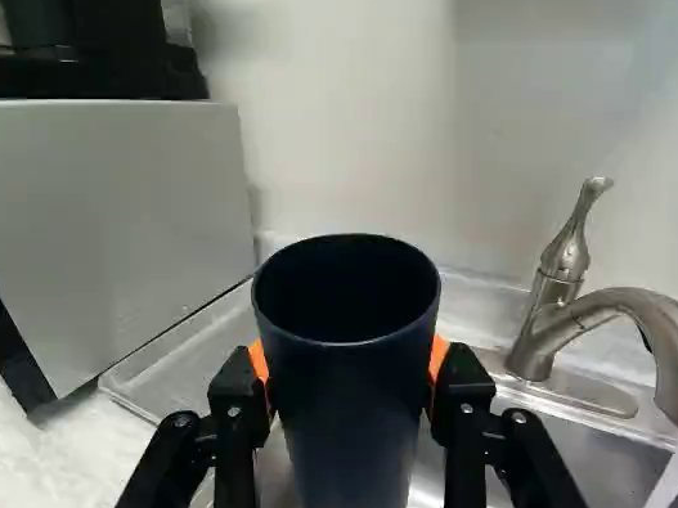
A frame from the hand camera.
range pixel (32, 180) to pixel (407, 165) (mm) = 437
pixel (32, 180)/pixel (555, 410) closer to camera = pixel (32, 180)
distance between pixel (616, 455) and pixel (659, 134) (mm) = 384
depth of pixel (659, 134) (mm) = 347
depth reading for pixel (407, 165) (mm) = 484
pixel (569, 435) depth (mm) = 354
